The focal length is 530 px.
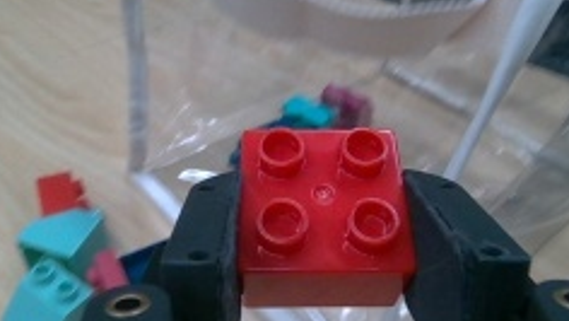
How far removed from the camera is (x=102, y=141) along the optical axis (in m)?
0.360

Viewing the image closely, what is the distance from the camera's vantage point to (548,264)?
0.992ft

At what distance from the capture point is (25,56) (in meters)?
0.437

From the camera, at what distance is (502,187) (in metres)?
0.353

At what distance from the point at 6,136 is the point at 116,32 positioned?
0.537ft

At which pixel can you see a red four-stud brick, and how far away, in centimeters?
(324,213), 10.0 centimeters

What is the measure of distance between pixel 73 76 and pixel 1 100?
0.057m

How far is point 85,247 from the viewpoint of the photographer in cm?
25.4

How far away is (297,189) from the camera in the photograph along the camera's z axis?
0.106 m

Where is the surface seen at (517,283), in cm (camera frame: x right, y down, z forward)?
(3.2, 1.7, 7.2)

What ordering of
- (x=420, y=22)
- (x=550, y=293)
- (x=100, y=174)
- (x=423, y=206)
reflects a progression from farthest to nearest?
(x=100, y=174), (x=420, y=22), (x=423, y=206), (x=550, y=293)

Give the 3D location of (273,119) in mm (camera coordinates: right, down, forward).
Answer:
(-8, -30, 391)

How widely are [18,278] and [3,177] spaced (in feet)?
0.278

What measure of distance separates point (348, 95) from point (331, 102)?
1.3cm

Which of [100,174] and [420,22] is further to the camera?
[100,174]

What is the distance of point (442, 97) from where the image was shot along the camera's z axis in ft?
1.395

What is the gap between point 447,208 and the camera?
0.087m

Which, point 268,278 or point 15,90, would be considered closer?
point 268,278
